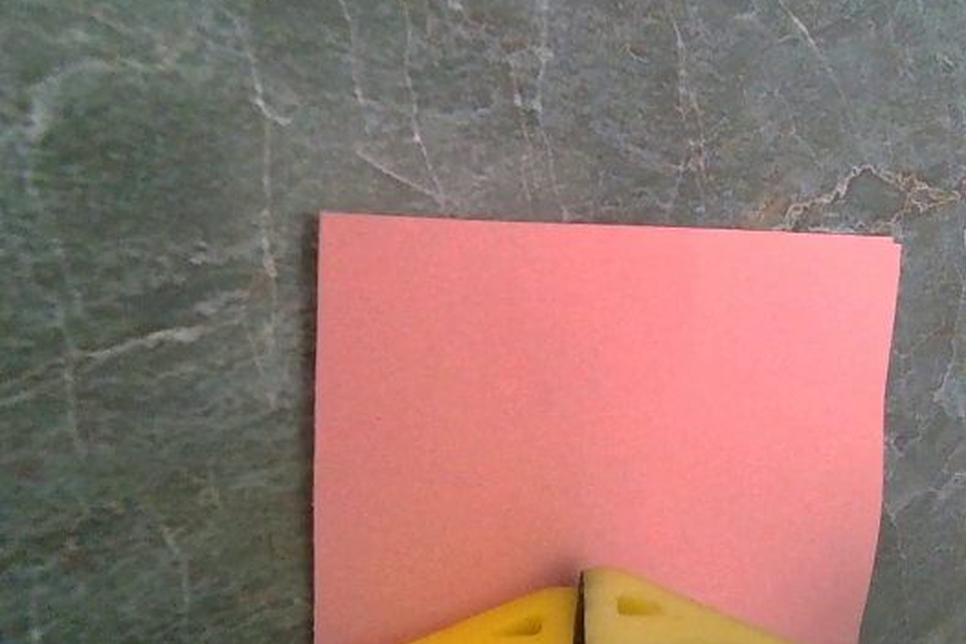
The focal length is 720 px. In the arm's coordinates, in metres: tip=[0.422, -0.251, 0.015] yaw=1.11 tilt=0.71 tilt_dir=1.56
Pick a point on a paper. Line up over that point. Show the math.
Paper: at (548, 402)
Where the gripper would land: (584, 606)
Offset right in the image ≈ -0.005 m
Offset up in the image ≈ 0.028 m
Image right, in the arm's axes = (cos(yaw), sin(yaw)) = (cos(1.11), sin(1.11)) = (0.445, 0.896)
Image up, in the arm's axes = (-sin(yaw), cos(yaw)) = (-0.896, 0.445)
Move = offset right * image right + offset up * image up = -0.005 * (0.445, 0.896) + 0.028 * (-0.896, 0.445) = (-0.027, 0.008) m
New position = tip + move = (0.422, -0.251) + (-0.027, 0.008) = (0.395, -0.243) m
Distance to move = sqrt((-0.027)^2 + 0.008^2) = 0.028 m
Already lined up (within 0.02 m)? 0.028 >= 0.02, so no
